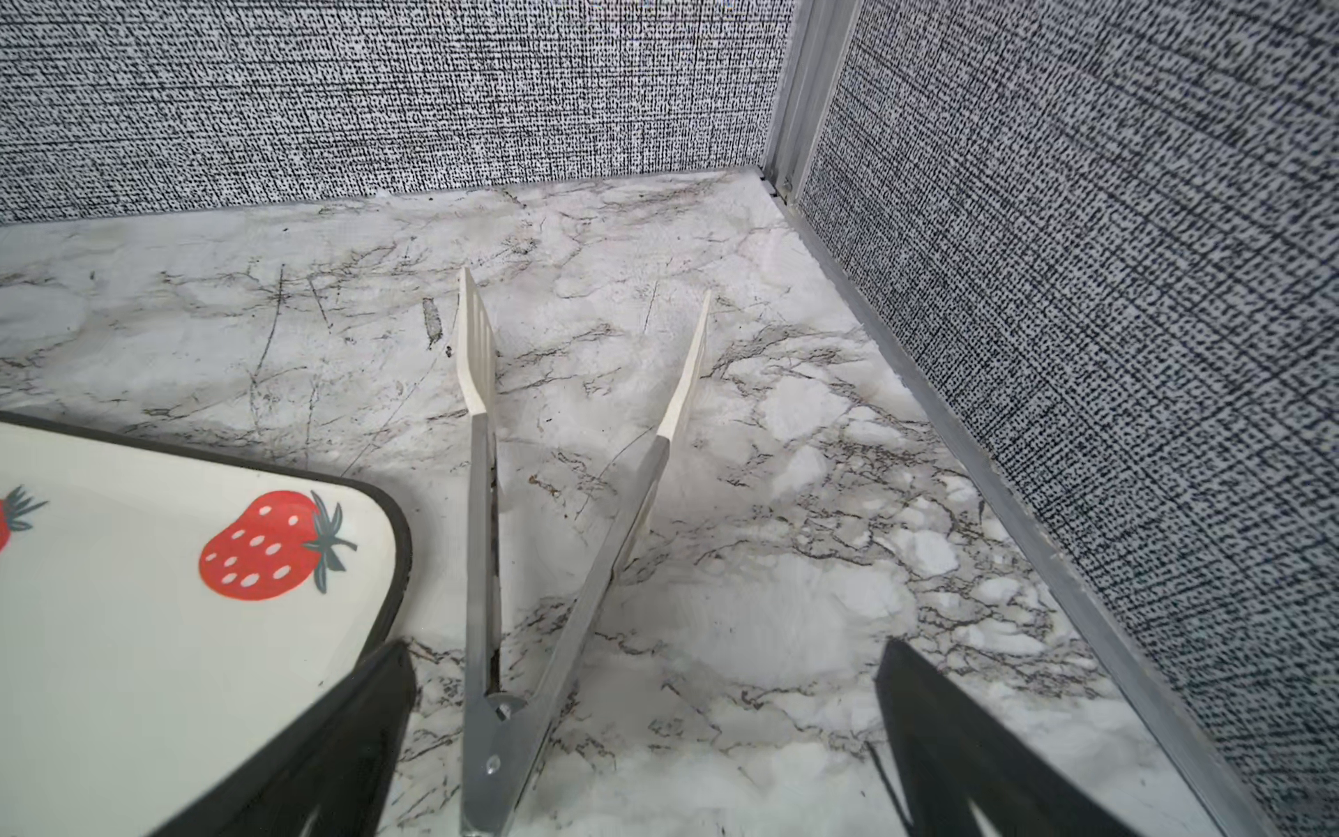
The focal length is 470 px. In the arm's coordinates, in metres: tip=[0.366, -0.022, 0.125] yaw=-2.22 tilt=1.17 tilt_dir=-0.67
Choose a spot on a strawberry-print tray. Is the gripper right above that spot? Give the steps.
Strawberry-print tray: pixel (202, 579)
Where the gripper would land: (629, 743)
Error right in the image ≈ -0.186 m
Error up in the image ≈ 0.055 m
Image right, in the arm's axes = (cos(yaw), sin(yaw)) = (cos(-2.22), sin(-2.22)) = (-0.605, -0.797)
Image up, in the arm's axes = (-sin(yaw), cos(yaw)) = (0.797, -0.605)
Move = error right * image right + error up * image up = -0.186 * (-0.605, -0.797) + 0.055 * (0.797, -0.605) = (0.156, 0.115) m
Goal = tip + move = (0.366, -0.022) + (0.156, 0.115) = (0.522, 0.093) m
Length of the move = sqrt(0.156^2 + 0.115^2) = 0.194 m
Lined up (within 0.02 m)? 0.194 >= 0.02, so no
